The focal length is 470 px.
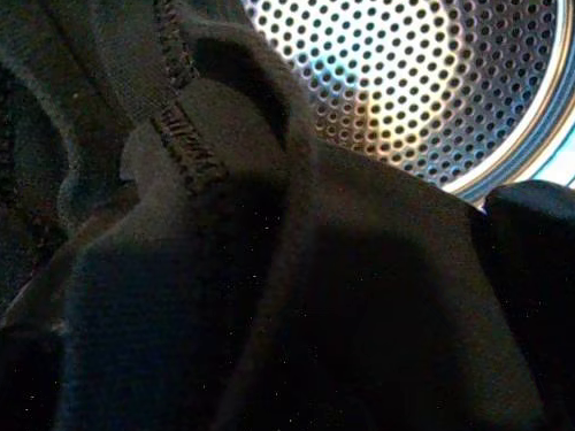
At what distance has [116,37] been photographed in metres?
0.091

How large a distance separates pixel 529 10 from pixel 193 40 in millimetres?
428

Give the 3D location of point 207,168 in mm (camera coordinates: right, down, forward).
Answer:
(-12, -7, 66)

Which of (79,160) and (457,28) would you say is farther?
(457,28)

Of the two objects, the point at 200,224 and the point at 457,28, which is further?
the point at 457,28

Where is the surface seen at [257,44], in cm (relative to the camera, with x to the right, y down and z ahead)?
(-0.5, -3.0, 7.8)

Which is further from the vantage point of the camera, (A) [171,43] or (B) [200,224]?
(A) [171,43]

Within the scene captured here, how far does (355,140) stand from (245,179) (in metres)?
0.403

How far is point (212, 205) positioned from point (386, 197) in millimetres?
38

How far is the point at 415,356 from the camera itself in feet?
0.264

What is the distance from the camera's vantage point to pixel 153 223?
2.44 inches

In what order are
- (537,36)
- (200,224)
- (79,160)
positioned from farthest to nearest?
(537,36) > (79,160) > (200,224)

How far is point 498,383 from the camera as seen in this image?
77 mm

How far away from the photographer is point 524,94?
0.431 metres

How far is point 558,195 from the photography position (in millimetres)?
85

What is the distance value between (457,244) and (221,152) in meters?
0.050

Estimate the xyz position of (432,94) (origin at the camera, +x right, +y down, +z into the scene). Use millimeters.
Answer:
(138, -115, 439)

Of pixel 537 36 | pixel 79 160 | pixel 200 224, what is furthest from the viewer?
pixel 537 36

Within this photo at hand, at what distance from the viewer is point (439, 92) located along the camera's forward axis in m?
0.438

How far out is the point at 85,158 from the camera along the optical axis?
8.7 centimetres

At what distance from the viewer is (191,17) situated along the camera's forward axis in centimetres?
8.2

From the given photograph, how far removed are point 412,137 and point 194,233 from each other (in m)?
0.424
